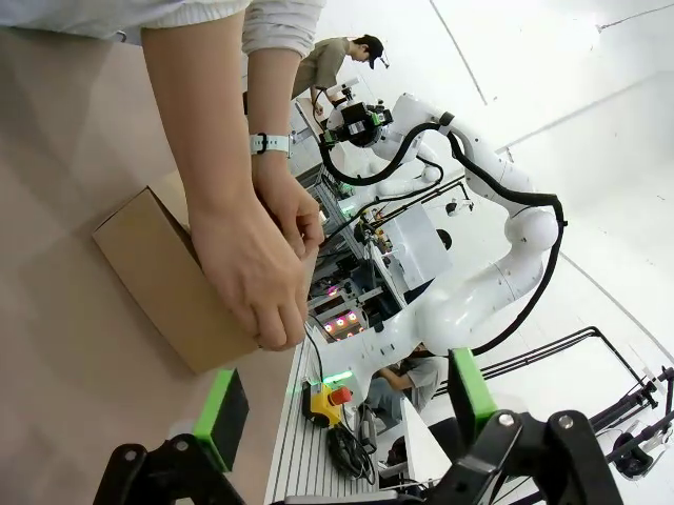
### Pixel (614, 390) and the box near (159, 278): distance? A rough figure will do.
287 cm

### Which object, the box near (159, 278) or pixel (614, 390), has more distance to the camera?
pixel (614, 390)

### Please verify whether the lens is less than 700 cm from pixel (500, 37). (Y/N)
Y

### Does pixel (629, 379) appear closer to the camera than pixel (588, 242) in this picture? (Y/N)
Y

